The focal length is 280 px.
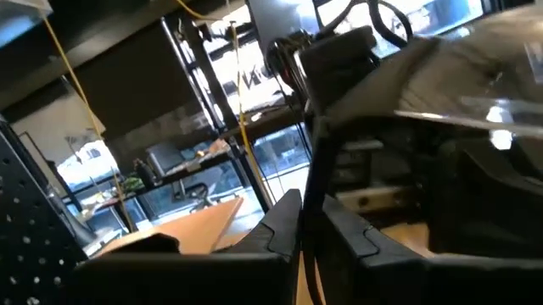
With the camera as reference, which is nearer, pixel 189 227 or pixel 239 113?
pixel 239 113

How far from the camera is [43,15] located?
8.766ft

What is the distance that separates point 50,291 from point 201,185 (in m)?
2.981

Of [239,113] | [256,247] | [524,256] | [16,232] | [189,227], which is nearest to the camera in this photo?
[256,247]

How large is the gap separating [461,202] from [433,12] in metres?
3.435

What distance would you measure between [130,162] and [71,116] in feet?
2.887

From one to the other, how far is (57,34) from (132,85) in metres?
0.936

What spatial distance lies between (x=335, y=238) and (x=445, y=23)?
11.626ft

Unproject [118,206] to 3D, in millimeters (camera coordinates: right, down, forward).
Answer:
(-1285, 422, 2251)

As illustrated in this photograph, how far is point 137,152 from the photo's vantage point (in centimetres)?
346.8

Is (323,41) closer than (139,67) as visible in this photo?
Yes

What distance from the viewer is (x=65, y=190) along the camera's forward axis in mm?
3493

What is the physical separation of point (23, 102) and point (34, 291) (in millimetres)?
4266

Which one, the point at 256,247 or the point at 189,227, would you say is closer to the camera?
the point at 256,247

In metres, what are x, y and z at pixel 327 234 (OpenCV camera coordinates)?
(0.015, 0.023, 0.079)

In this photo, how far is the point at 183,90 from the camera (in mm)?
3236

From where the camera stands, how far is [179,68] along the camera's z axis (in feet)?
10.402

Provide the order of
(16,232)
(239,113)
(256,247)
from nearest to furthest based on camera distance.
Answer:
(256,247) < (16,232) < (239,113)

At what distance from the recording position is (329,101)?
21.3 centimetres

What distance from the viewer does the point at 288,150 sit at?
3.411 metres

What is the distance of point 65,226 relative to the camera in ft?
0.986

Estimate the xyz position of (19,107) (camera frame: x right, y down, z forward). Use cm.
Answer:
(-313.1, -59.3, 334.9)

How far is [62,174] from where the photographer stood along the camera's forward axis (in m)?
3.530
